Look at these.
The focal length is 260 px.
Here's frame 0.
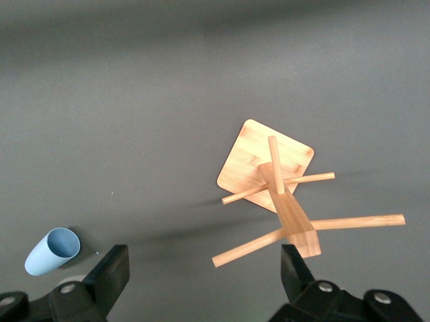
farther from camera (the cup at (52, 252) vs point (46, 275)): Point (46, 275)
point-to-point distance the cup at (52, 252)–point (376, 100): 0.75 meters
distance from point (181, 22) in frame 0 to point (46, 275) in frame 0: 0.69 meters
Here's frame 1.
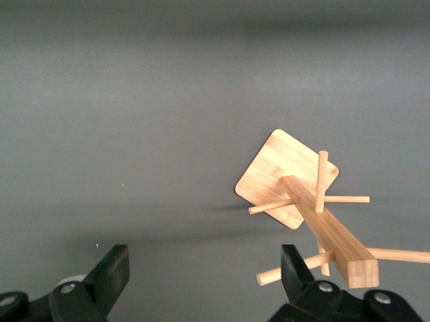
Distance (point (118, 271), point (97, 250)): 0.54 meters
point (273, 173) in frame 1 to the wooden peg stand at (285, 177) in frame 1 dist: 0.03 meters
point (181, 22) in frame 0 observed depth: 0.53 meters
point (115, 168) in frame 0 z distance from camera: 0.59 meters
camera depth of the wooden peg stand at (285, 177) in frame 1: 0.52 meters
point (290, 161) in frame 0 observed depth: 0.55 meters
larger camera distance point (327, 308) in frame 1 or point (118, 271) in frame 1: Point (118, 271) in frame 1
